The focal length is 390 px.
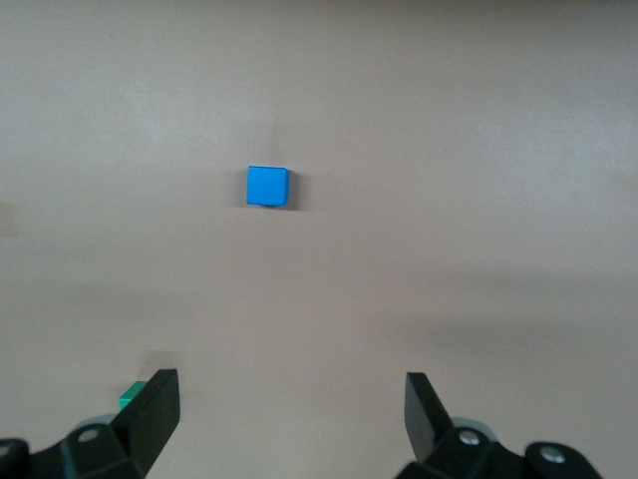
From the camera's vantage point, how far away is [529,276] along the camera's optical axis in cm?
54.4

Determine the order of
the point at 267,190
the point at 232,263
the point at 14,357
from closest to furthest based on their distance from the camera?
the point at 267,190, the point at 232,263, the point at 14,357

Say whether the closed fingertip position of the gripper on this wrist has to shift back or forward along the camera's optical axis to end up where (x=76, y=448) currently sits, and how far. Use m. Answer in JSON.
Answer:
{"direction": "back", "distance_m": 0.063}

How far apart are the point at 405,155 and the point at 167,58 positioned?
1.150 ft

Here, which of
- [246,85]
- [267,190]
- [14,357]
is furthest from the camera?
[14,357]

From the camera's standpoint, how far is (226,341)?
0.580 meters

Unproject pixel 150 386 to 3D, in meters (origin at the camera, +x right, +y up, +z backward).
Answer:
(-0.059, -0.050, -0.132)

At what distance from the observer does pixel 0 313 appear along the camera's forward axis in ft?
1.942

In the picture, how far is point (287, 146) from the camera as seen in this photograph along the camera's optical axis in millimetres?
534

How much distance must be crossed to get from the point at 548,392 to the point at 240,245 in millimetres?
504

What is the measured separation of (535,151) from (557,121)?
47mm

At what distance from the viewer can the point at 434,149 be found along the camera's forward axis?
52.4 cm

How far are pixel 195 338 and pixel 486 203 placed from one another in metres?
0.467

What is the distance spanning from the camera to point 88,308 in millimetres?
584

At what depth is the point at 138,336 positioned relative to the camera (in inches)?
23.09

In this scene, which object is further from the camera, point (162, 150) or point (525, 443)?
point (525, 443)

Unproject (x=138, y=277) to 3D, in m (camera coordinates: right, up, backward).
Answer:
(-0.273, -0.055, -0.572)

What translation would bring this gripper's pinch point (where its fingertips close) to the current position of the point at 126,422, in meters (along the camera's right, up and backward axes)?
(-0.048, 0.006, 0.050)

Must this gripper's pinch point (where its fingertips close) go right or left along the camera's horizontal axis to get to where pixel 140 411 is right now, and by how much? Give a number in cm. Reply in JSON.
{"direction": "left", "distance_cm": 4.6}

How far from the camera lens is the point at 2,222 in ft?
1.869

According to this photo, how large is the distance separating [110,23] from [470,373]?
0.710 meters

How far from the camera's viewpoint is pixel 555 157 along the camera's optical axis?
0.518 m

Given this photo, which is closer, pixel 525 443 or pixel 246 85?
pixel 246 85

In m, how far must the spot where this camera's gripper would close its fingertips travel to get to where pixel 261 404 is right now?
0.477

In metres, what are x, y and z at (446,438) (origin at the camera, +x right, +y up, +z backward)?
(0.035, -0.055, -0.107)

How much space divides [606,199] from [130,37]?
0.688 m

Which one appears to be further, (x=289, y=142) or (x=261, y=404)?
(x=261, y=404)
